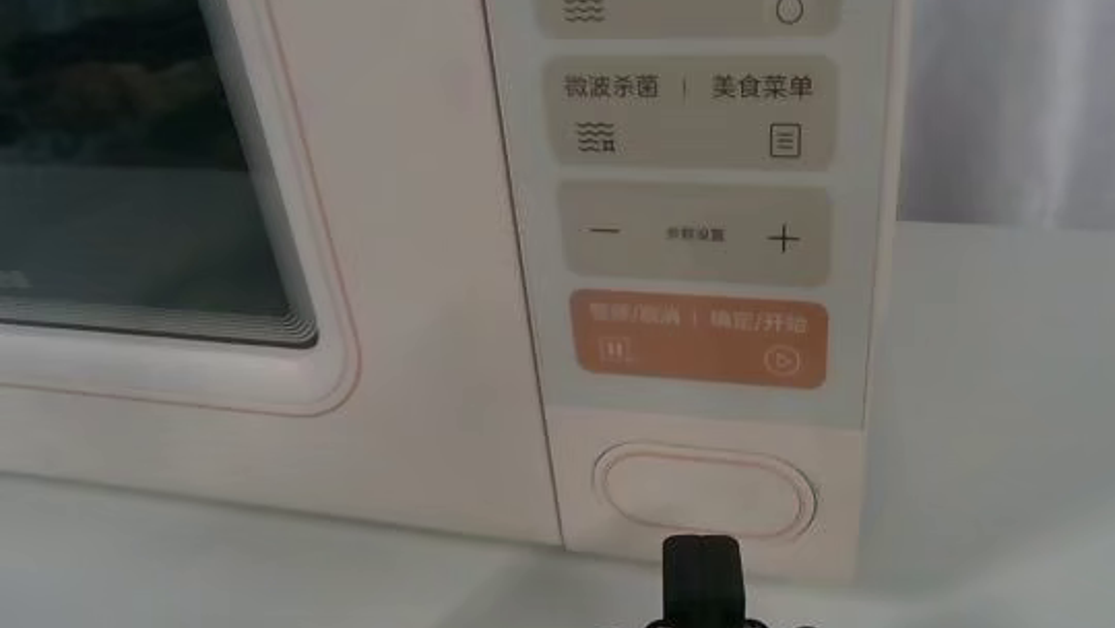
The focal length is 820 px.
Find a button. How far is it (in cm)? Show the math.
Location: (750, 496)
Endpoints: (595, 480), (814, 503)
Size in pixels = √((814 − 595)² + (503 − 480)²) = 220 px
True size ≈ 5.7 cm
Distance from the camera = focal length × true size / size in pixels = 820 × 5.7 / 220 = 21.2 cm
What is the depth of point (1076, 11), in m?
0.451
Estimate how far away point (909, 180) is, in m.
0.522
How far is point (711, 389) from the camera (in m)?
0.192
